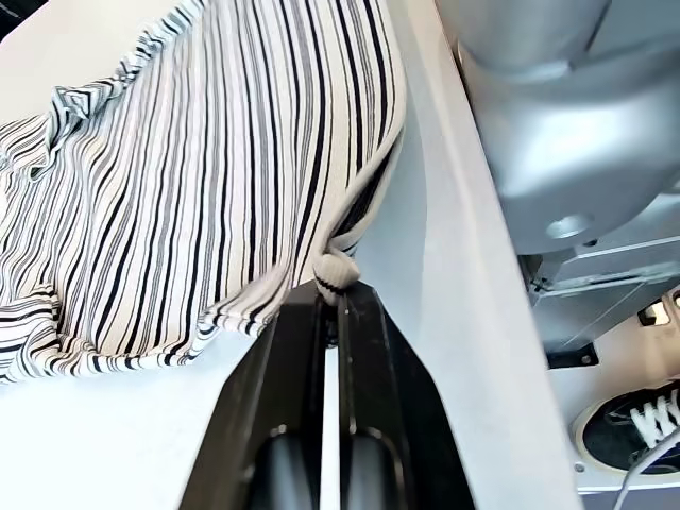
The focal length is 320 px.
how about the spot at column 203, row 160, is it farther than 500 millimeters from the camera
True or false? false
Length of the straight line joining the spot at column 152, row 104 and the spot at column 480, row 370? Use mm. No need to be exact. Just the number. 298
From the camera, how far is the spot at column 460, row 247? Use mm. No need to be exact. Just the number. 133
